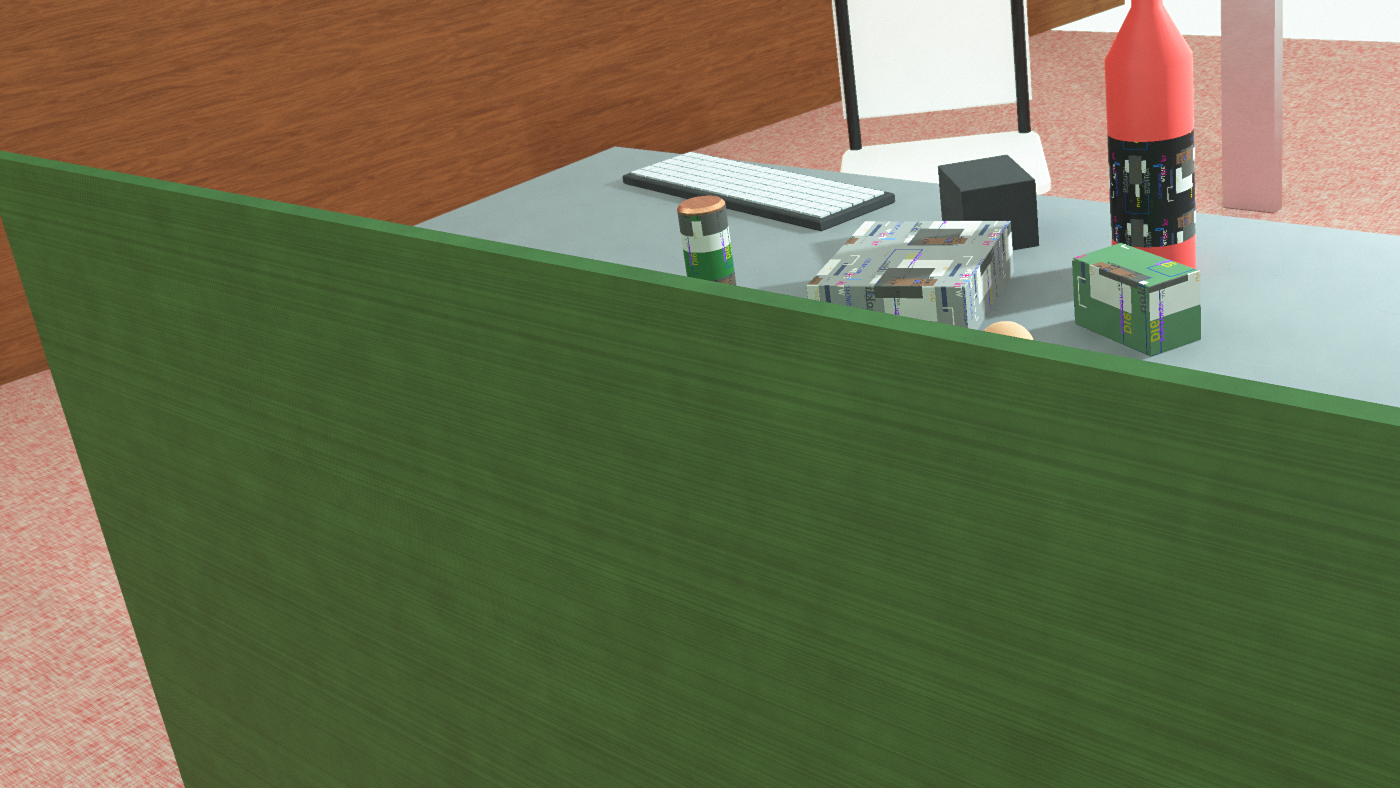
Which is the more distant of the box at (921,270) and the keyboard at (761,190)? Format: JSON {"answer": "keyboard"}
Report the depth value at the can at (706,239). Measure in centimetres. Format: JSON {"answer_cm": 175}
Find the distance between the point at (487,63) and the camera. Measure in centimetres. Format: JSON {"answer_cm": 510}
what is the distance from camera to the point at (952,214) minus the distance to the point at (1142,89)
Measure in centimetres. Format: JSON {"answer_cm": 27}
Need depth of the point at (443,675) from the camera. Measure in centimetres. Format: JSON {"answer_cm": 157}
Okay, how far behind the point at (739,627) does the point at (1171,189) sit (centimetres)? Format: JSON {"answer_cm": 47}
How far away from the viewer does the point at (1172,54) sit (centimetres)? Format: JSON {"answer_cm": 163}
